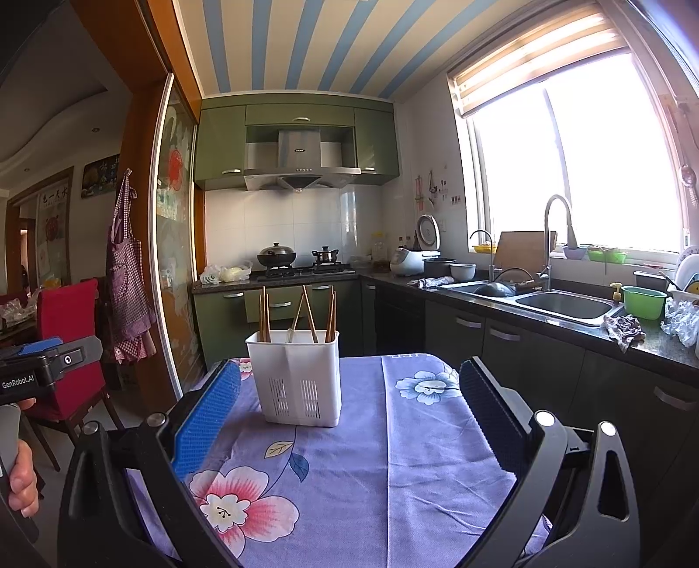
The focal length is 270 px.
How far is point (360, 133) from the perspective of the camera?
6.818ft

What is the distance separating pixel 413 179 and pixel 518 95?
1.204m

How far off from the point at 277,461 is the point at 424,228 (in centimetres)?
179.4

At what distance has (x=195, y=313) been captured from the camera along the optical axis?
1.747 meters

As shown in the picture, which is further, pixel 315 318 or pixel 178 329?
pixel 315 318

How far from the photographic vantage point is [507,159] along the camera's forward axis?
51.96 inches

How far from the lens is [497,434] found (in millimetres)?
73

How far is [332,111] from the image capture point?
197.8cm

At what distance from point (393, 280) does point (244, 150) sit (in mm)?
1543

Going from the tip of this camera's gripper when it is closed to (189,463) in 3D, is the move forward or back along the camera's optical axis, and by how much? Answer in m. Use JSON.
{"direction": "back", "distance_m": 0.066}

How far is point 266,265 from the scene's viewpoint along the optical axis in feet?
6.782

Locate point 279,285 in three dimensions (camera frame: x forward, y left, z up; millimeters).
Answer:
(1833, 468, 26)

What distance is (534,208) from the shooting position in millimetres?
1199

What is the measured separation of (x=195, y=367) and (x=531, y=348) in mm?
1926

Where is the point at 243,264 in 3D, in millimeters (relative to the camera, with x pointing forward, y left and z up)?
(2167, 881, 203)

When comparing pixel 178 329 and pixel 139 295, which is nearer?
pixel 139 295

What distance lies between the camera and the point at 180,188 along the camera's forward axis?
5.037ft

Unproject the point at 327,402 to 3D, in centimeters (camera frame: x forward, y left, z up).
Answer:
(39.9, 3.1, -18.0)

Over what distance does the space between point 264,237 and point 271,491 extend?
2.301 m

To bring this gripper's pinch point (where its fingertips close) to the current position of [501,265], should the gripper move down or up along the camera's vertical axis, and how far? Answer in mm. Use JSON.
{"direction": "up", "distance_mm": 161}

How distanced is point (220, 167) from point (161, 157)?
66.8 centimetres

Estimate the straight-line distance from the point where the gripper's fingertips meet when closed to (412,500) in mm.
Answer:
257

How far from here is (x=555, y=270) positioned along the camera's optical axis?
1.010 m

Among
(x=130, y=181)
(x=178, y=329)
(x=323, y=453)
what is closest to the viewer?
(x=323, y=453)

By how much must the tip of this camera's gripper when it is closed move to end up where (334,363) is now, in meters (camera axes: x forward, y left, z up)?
(0.261, 0.020, -0.075)

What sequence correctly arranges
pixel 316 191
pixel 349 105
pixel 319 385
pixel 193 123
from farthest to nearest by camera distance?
pixel 316 191 > pixel 349 105 > pixel 193 123 > pixel 319 385
